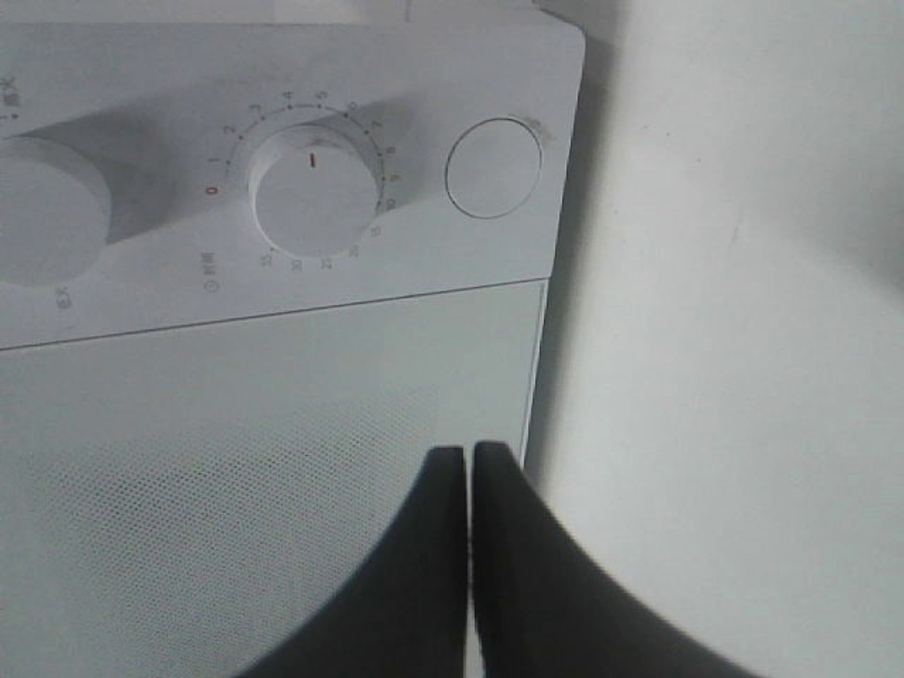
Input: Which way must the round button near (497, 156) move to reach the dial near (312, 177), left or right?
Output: Left.
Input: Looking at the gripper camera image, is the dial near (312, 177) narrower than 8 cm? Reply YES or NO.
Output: YES.
